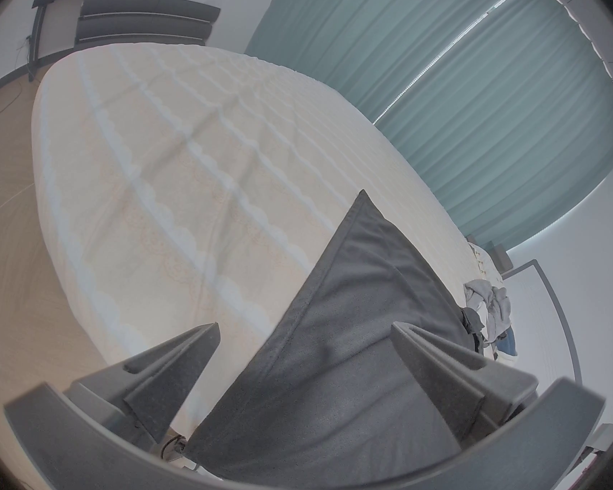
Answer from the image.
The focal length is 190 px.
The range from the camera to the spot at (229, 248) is 15.1 centimetres.
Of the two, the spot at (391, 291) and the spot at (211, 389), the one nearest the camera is the spot at (211, 389).
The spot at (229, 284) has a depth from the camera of 13.8 centimetres.
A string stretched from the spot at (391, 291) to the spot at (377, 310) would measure 4.9 centimetres.
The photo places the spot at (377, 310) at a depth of 21.5 centimetres.
